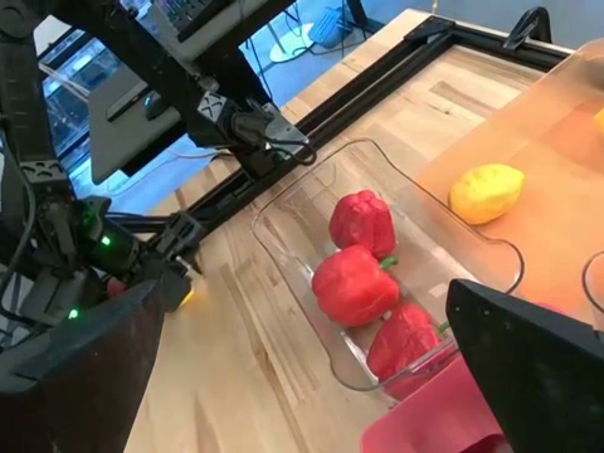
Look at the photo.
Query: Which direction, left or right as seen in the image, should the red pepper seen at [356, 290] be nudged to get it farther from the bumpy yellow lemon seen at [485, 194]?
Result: Left
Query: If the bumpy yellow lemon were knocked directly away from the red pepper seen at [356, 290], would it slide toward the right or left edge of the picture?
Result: Right
